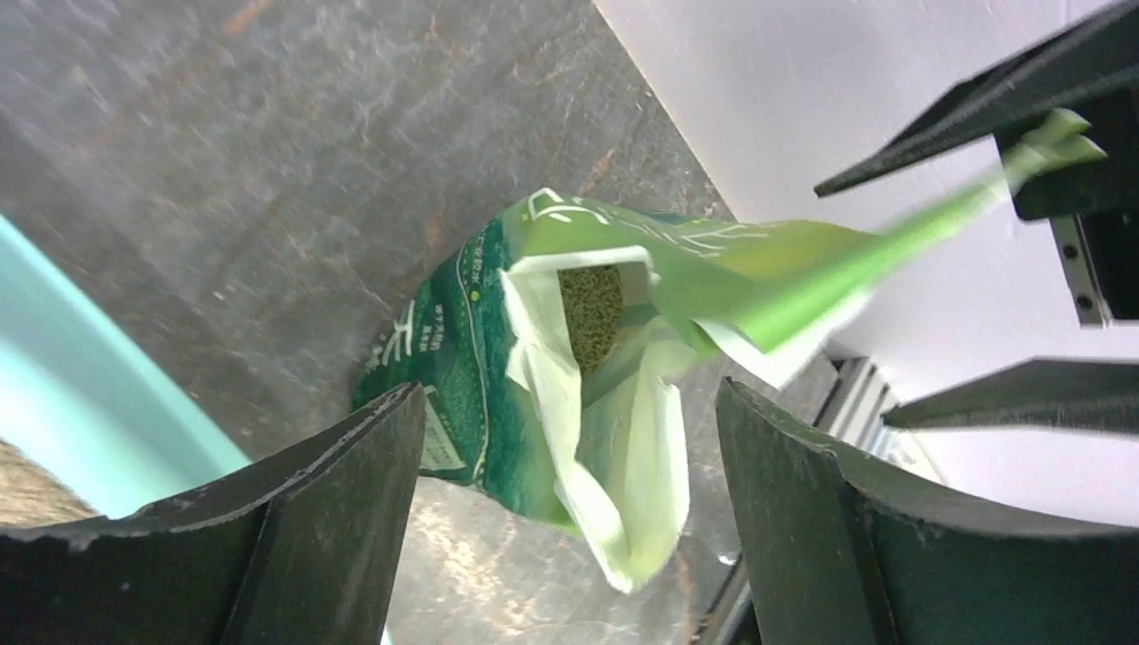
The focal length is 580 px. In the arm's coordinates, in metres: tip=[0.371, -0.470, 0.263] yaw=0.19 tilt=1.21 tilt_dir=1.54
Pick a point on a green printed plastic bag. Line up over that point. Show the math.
Green printed plastic bag: pixel (559, 440)
Going straight down, the gripper lands at: (367, 447)
Offset right in the image ~ 0.013 m
Offset up in the image ~ -0.009 m
Image right, in the arm's axes = (cos(yaw), sin(yaw)) = (cos(0.19), sin(0.19)) = (0.982, 0.189)
Image up, in the arm's axes = (-sin(yaw), cos(yaw)) = (-0.189, 0.982)
Move = offset right * image right + offset up * image up = 0.013 * (0.982, 0.189) + (-0.009) * (-0.189, 0.982) = (0.014, -0.006) m
Goal = tip + move = (0.371, -0.470) + (0.014, -0.006) = (0.385, -0.476) m
Length of the move = sqrt(0.014**2 + (-0.006)**2) = 0.015 m
Lined up before moving (within 0.02 m)? 0.015 < 0.02, so yes
